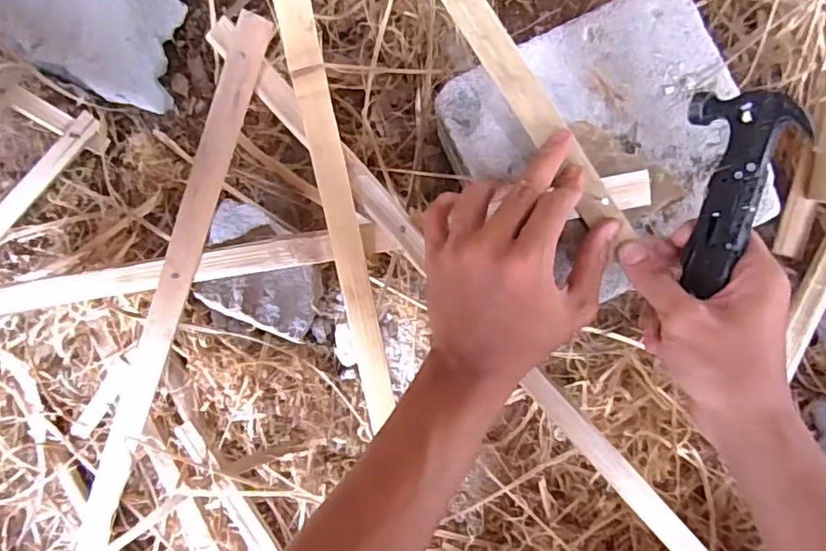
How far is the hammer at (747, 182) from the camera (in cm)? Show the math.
Edges: (715, 95), (703, 301)
True size parallel to the image plane ~ 12.8 cm
Apparent size = sqrt((715 - 703)**2 + (301 - 95)**2) = 206 px
Focal length ~ 570 px
Depth = focal length * true size / apparent size = 570 * 12.8 / 206 = 35.4 cm
